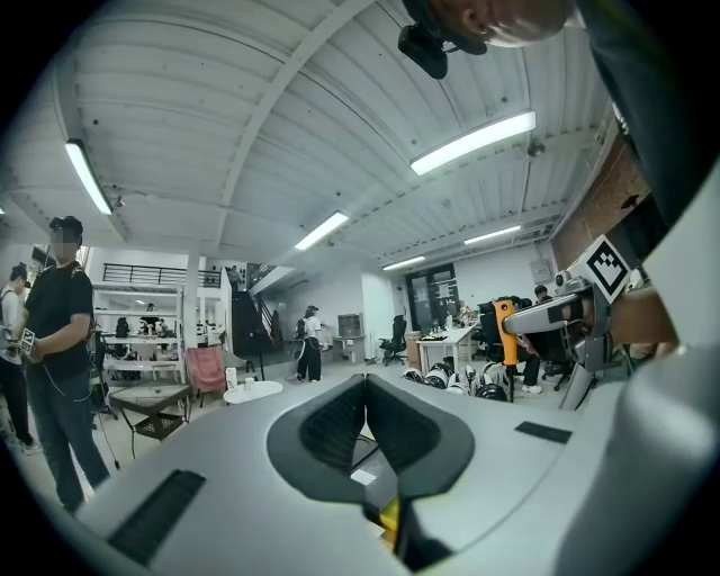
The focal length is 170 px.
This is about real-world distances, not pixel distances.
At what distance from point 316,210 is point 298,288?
3.830 metres

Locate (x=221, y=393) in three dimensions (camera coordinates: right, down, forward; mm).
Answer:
(-2378, 1722, 2092)

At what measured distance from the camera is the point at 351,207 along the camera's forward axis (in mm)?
2507

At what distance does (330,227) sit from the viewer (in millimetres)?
2260

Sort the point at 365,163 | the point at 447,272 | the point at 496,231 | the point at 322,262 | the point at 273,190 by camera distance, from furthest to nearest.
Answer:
the point at 447,272 > the point at 322,262 > the point at 496,231 > the point at 273,190 > the point at 365,163

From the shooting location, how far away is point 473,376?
5.238 ft

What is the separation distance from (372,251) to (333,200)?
226.2cm

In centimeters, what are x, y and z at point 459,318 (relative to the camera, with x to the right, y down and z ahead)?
(192.1, 57.6, 313.6)

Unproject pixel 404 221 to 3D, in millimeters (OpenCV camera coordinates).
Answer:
(770, -1311, 3047)

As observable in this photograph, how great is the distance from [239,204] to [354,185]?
1.656 m

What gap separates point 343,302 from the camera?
15.323 ft

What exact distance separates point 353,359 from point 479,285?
14.172ft

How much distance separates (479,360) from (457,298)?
92.35 inches

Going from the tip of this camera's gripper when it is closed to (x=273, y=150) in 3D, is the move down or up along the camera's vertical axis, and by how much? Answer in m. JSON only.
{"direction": "up", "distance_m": 1.469}

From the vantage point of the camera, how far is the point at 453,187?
2.126 metres

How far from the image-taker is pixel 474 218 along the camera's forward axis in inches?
118.97

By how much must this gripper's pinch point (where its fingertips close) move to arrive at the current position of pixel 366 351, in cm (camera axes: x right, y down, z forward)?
(5.8, 153.4, 414.9)

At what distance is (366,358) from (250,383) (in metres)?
3.500

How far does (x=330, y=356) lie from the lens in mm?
4576

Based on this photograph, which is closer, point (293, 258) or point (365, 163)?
point (365, 163)

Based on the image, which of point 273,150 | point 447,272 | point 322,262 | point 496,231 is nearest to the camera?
point 273,150

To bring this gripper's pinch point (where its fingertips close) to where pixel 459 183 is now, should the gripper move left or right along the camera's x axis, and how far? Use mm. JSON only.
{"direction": "right", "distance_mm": 1380}

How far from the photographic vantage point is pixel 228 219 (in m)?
2.216

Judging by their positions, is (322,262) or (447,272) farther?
(447,272)

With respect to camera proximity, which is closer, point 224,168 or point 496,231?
point 224,168

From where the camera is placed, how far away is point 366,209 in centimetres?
260.9

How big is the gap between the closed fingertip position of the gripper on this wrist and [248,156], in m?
2.224
